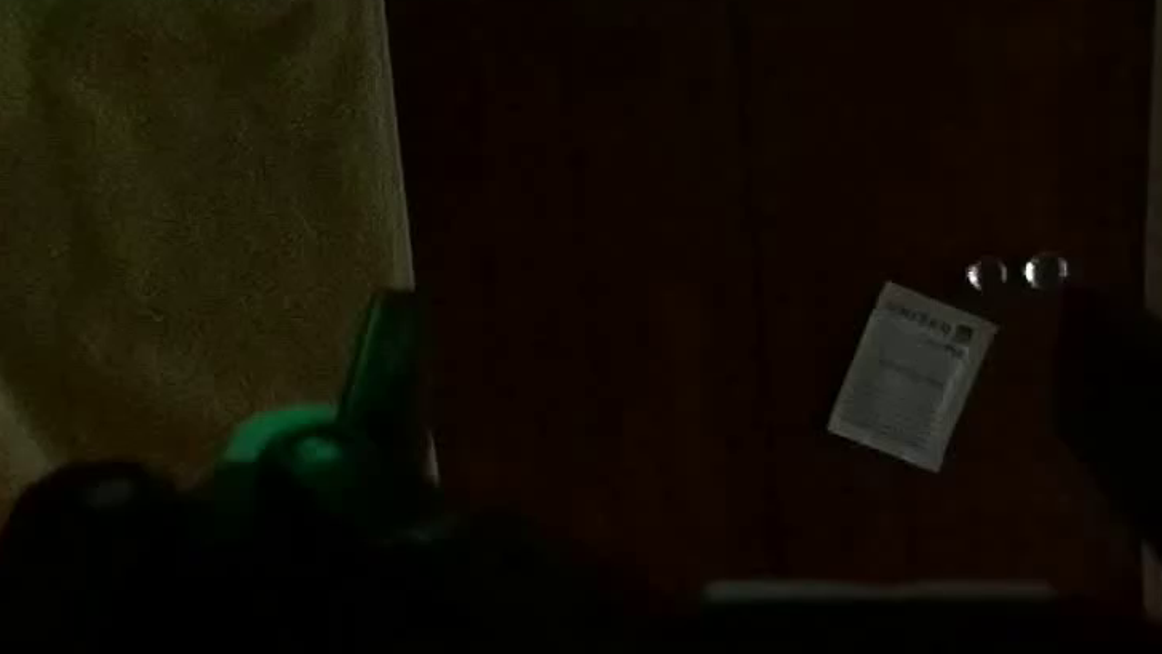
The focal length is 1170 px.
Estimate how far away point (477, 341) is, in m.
0.532
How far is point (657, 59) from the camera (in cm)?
53.3
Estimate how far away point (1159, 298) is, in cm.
57.0
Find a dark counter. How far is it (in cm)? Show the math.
Position in the image: (584, 152)
Opposite edges: (410, 213), (1141, 234)
Apparent span = √((1141 - 410)² + (234 - 213)²) = 731 px
Physical span ≈ 35.2 cm
Distance from the camera = focal length × physical span / apparent span = 1170 × 35.2 / 731 = 56.3 cm
